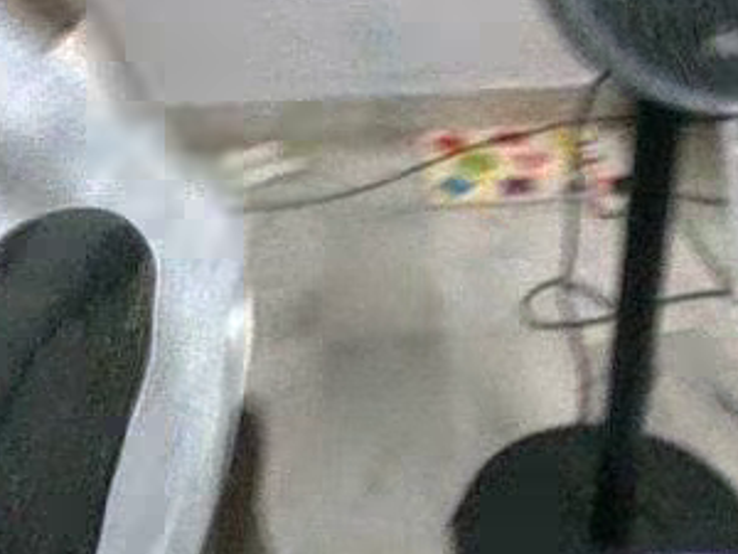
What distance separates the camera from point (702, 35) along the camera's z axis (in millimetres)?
522

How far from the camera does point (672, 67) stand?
528mm

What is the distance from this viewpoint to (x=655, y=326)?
796 mm

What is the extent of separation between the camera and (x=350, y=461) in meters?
1.078

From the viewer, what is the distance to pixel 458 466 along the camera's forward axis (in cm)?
106.8

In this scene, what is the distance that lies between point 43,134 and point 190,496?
0.314 feet

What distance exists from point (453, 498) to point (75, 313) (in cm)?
98.4

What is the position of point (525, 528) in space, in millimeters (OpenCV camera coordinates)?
(150, 240, 977)

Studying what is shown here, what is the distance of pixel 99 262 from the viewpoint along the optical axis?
9.1cm

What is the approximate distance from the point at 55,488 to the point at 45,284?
0.053 feet

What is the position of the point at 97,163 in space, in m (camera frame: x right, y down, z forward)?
(-0.076, -0.032, 0.283)

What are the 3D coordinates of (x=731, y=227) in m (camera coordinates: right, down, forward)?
(0.446, -0.060, 1.222)

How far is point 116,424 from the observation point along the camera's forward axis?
97mm

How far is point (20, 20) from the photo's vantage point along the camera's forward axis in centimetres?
32.7

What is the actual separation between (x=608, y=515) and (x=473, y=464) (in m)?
0.181

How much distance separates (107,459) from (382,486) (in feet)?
3.213

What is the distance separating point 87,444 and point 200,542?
0.564 ft

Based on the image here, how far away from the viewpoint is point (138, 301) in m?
0.102
